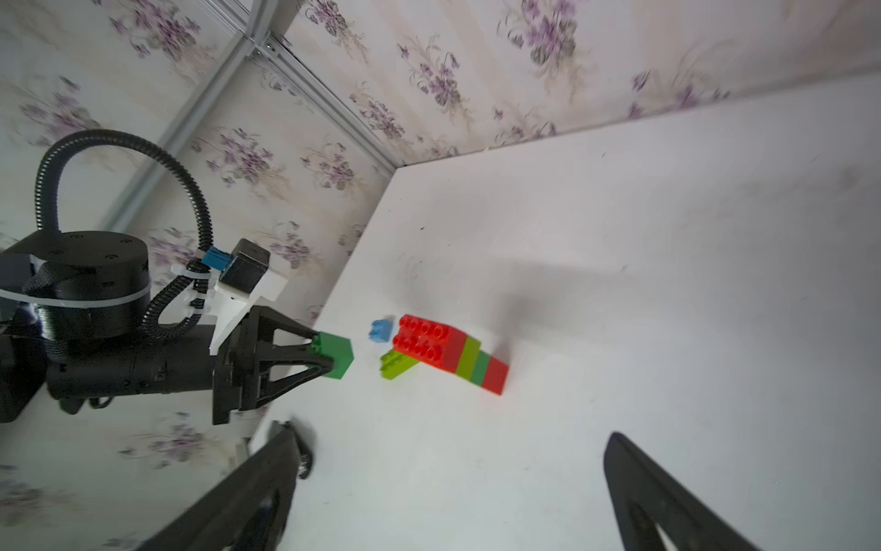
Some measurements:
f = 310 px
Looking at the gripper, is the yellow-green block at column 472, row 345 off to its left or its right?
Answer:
right
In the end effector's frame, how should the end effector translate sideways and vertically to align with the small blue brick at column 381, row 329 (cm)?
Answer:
10.8cm left and 21.9cm down
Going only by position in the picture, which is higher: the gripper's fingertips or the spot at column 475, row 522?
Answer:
the gripper's fingertips
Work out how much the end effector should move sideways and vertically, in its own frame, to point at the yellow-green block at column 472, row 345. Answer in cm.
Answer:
2.3cm right and 8.4cm down
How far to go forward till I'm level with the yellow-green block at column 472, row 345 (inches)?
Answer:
6.0in
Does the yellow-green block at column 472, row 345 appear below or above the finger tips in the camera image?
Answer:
above
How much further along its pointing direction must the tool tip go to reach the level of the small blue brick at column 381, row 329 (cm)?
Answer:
35.7cm
